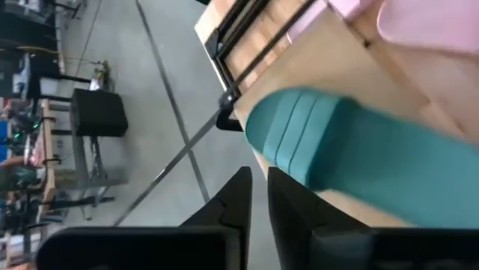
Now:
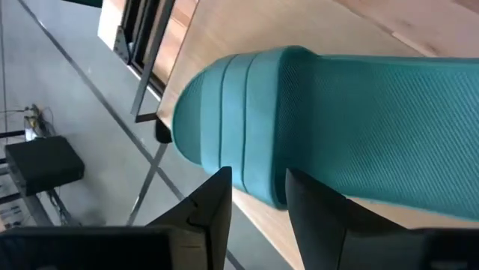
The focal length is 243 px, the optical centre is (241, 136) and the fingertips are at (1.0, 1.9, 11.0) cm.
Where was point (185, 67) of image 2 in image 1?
[267, 81]
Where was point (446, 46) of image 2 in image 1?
[470, 126]
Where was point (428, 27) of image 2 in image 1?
[461, 107]
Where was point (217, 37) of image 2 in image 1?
[298, 69]
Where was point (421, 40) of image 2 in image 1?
[453, 115]
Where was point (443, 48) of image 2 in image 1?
[467, 126]
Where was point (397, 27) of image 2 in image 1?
[437, 100]
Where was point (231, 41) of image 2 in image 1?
[308, 75]
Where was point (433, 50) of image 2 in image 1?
[459, 125]
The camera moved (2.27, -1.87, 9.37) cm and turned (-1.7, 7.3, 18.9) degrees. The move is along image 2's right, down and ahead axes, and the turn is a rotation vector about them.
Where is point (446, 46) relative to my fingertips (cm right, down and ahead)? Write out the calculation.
In image 1: (470, 126)
Lens distortion: small
Corrected for the turn = (470, 126) rotated by (1.7, -7.3, -18.9) degrees = (404, 58)
Disparity in x = 404 - 446 = -42 px
Pixels from centre = 404 - 241 = 163 px
Depth = (focal length × move right - pixels from centre × move ahead) / disparity = (243 × 2.27 - 163 × 9.37) / (-42) = (551.61 - 1527.31) / (-42) = -975.7 / (-42) = 23.2 cm
Right of the camera ≈ 19.9 cm
Down from the camera ≈ -8.7 cm
Offset = (right, down, depth) - fingertips = (19.9, -8.7, 23.2) - (1.0, 1.9, 11.0) = (18.9, -10.6, 12.2) cm
Is that point where the fingertips would close? no
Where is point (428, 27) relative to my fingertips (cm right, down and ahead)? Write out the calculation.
In image 1: (461, 107)
Lens distortion: small
Corrected for the turn = (461, 107) rotated by (1.7, -7.3, -18.9) degrees = (392, 44)
Disparity in x = 392 - 428 = -36 px
Pixels from centre = 392 - 241 = 151 px
Depth = (focal length × move right - pixels from centre × move ahead) / disparity = (243 × 2.27 - 151 × 9.37) / (-36) = (551.61 - 1414.87) / (-36) = -863.26 / (-36) = 24.0 cm
Right of the camera ≈ 18.8 cm
Down from the camera ≈ -11.0 cm
Offset = (right, down, depth) - fingertips = (18.8, -11.0, 24.0) - (1.0, 1.9, 11.0) = (17.8, -12.9, 13.0) cm
Is that point where the fingertips would close? no
